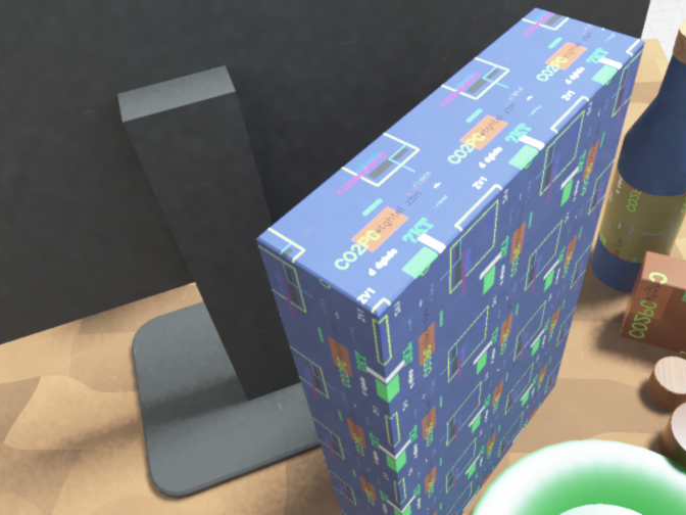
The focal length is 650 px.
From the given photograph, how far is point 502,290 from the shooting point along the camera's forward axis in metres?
0.286

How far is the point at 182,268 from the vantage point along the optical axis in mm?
429

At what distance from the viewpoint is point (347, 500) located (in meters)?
0.389

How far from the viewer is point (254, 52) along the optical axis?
339mm

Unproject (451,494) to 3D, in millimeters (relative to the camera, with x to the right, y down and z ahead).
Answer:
(66, 143, 393)

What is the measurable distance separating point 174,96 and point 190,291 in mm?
313

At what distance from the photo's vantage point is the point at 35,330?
1.400ft

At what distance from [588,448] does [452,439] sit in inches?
6.72

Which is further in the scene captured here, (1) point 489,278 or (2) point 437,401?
(2) point 437,401

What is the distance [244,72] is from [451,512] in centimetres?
29.8

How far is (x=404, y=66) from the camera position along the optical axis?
1.227ft

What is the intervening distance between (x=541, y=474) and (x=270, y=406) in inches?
8.18

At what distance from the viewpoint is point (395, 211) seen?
0.228m

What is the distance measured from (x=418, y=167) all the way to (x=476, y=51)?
17.4 centimetres

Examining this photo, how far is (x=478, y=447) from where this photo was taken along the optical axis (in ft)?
1.281

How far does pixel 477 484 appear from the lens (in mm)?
441

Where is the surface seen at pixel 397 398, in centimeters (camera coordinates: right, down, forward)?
(2.1, 5.3, 24.5)

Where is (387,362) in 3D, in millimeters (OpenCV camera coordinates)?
(15, 36, 222)

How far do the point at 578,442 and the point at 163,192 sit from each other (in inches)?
12.94
